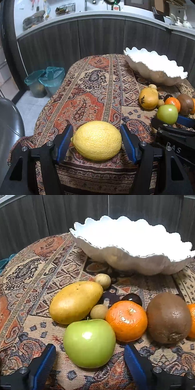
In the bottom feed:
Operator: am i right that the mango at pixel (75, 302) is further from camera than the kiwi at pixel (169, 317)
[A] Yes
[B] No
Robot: A
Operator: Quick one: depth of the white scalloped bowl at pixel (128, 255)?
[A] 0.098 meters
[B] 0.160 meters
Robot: B
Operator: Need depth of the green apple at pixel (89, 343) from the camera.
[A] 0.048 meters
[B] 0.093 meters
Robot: B
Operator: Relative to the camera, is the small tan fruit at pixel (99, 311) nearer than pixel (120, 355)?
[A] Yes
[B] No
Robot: B
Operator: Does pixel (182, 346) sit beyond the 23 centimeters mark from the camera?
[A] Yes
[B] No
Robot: B
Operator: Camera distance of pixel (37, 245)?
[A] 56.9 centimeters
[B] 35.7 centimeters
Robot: B
